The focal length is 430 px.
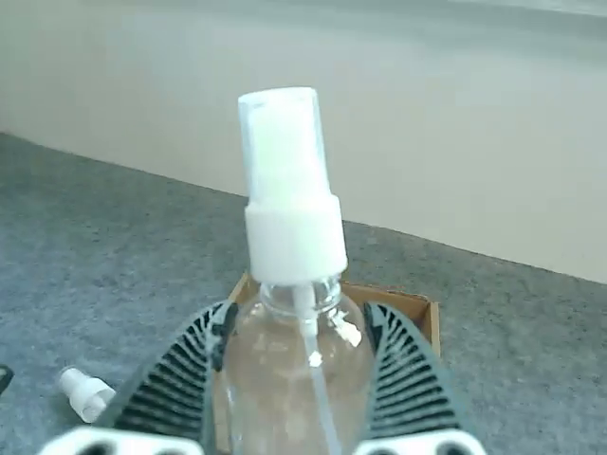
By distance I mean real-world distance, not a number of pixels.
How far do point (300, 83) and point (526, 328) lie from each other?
1.052ft

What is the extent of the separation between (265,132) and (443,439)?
0.068 m

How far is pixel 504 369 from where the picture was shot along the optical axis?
33.3 cm

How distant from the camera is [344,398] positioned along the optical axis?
106 millimetres

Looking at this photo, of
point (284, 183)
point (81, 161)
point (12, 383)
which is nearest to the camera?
point (284, 183)

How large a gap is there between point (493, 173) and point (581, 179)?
0.076 meters

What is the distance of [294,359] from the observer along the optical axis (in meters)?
0.104

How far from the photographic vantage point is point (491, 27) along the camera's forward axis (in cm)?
36.6

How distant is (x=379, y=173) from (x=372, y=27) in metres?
0.146

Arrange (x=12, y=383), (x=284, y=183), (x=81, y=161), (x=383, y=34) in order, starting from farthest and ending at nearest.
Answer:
(x=81, y=161)
(x=383, y=34)
(x=12, y=383)
(x=284, y=183)

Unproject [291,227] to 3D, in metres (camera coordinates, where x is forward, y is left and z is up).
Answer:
(0.090, 0.005, 0.000)

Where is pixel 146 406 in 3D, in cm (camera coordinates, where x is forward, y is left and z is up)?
(7.9, 3.1, -3.3)

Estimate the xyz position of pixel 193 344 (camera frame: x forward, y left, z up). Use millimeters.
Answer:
(97, 27, -26)

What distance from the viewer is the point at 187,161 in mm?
550

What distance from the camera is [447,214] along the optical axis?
0.460 meters

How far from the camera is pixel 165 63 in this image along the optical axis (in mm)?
496

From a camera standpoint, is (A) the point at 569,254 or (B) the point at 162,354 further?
(A) the point at 569,254

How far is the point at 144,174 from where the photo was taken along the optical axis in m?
0.569

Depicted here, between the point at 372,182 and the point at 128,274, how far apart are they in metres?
0.265

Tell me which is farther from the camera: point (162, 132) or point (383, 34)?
point (162, 132)

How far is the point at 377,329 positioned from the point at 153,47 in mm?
495

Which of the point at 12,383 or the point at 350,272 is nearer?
the point at 12,383

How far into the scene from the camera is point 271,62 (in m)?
0.450
